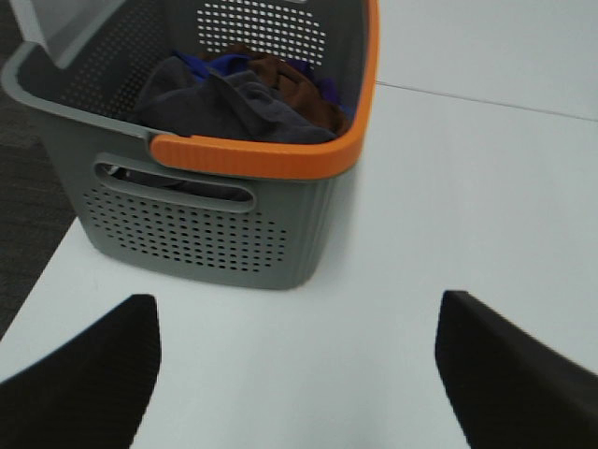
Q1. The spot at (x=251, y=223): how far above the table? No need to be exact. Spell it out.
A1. Eleven centimetres

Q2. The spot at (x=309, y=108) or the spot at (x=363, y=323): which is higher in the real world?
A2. The spot at (x=309, y=108)

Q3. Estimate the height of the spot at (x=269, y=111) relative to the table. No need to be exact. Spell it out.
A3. Ten centimetres

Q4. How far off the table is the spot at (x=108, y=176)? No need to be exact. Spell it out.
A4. Thirteen centimetres

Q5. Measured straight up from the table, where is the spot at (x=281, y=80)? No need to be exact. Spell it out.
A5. Seven centimetres

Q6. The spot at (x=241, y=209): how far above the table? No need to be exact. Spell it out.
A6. Thirteen centimetres

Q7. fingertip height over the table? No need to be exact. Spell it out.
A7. Twenty-eight centimetres

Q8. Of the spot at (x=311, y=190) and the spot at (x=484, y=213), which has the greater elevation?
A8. The spot at (x=311, y=190)

